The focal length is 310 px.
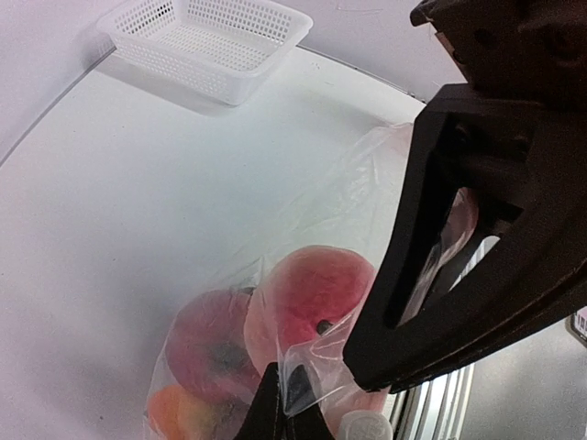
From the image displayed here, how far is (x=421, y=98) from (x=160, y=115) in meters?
0.583

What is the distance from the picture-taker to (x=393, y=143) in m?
0.530

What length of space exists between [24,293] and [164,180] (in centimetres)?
26.0

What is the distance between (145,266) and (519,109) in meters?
0.392

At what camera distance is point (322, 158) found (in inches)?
19.52

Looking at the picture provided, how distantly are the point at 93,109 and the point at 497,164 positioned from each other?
0.580 meters

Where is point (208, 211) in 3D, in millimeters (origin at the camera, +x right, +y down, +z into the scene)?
(-103, -5, 414)

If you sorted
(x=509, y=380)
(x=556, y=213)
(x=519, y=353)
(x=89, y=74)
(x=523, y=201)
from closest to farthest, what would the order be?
(x=556, y=213) → (x=523, y=201) → (x=509, y=380) → (x=519, y=353) → (x=89, y=74)

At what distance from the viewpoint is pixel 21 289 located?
306mm

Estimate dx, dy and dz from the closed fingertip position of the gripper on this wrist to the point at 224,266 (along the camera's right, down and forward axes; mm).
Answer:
(-76, 12, 290)

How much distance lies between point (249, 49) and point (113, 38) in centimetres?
28.0

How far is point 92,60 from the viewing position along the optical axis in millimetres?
518

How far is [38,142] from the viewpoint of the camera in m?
0.408

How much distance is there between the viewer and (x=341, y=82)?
60.5 cm

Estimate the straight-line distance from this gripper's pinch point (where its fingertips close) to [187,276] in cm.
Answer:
30.1

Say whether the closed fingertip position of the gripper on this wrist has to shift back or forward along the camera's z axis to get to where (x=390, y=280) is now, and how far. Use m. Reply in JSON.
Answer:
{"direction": "back", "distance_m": 0.017}

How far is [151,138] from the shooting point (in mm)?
451

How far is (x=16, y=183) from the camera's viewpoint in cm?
36.8

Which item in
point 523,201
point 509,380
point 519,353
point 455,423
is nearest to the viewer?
point 523,201

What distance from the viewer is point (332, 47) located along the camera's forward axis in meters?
0.643

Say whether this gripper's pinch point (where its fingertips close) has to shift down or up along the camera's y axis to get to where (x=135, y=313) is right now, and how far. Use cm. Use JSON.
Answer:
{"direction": "down", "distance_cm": 6.6}

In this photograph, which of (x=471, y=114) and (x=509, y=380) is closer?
(x=471, y=114)

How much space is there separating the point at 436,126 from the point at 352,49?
658mm

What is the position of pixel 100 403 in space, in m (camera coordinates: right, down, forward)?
(-0.214, 0.219, 0.272)

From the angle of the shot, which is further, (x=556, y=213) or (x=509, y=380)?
(x=509, y=380)

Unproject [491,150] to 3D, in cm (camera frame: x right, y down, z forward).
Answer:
(5.8, -1.8, 7.4)
